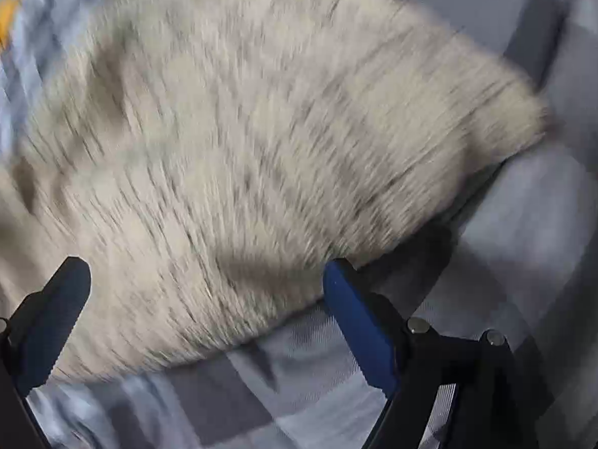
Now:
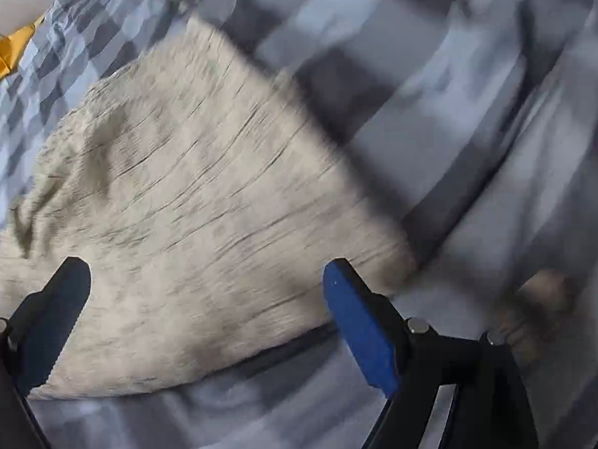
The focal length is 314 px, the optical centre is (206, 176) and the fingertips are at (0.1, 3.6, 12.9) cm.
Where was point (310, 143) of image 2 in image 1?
out of view
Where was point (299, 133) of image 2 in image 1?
out of view
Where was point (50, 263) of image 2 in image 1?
[60, 216]
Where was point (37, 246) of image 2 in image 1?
[44, 200]
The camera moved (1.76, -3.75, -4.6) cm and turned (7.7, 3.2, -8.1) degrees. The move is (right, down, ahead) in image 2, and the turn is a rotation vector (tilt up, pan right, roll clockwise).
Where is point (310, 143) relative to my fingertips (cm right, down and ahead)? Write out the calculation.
Same point in image 1: out of view, so can't triangulate
Estimated depth ≈ 15.4 cm
Right of the camera ≈ 5.3 cm
Down from the camera ≈ -1.7 cm
From the fingertips = (right, down, depth) - fingertips = (5.3, -1.7, 15.4) - (0.1, 3.6, 12.9) = (5.2, -5.3, 2.5) cm
Between the fingers? no
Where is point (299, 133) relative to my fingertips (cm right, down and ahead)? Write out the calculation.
Same point in image 1: out of view, so can't triangulate
Estimated depth ≈ 15.9 cm
Right of the camera ≈ 4.9 cm
Down from the camera ≈ -2.3 cm
From the fingertips = (right, down, depth) - fingertips = (4.9, -2.3, 15.9) - (0.1, 3.6, 12.9) = (4.8, -5.9, 3.0) cm
Between the fingers? no
